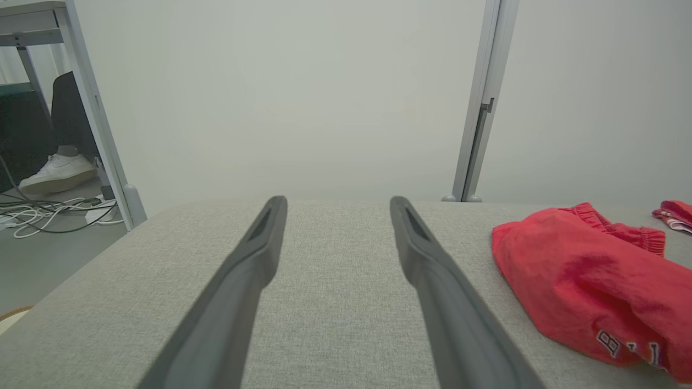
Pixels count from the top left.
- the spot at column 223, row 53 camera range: 627 mm.
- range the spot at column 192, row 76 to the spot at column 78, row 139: 1130 mm.
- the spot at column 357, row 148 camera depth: 709 mm.
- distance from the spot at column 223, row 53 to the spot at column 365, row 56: 339 mm.
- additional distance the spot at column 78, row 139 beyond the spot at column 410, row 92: 639 mm.
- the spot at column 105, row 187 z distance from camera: 1128 mm.
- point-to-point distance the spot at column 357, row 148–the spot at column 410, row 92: 191 mm.
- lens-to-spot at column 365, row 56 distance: 609 mm.
